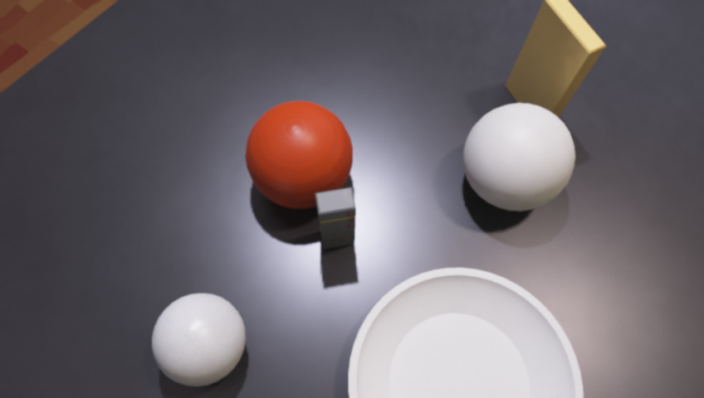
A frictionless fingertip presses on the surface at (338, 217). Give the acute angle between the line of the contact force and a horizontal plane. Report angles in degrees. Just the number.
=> 0
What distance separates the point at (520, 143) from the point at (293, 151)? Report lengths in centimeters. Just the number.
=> 10.9
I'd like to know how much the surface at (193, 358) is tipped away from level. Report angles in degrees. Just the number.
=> 34
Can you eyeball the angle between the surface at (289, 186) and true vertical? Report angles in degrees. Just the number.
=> 28
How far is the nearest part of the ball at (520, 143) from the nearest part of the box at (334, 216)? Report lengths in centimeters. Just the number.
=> 6.4
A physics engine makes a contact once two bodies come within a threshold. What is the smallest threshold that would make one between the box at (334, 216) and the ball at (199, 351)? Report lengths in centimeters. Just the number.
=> 5.5
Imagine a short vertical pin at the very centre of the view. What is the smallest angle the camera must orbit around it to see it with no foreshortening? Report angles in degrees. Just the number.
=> 67
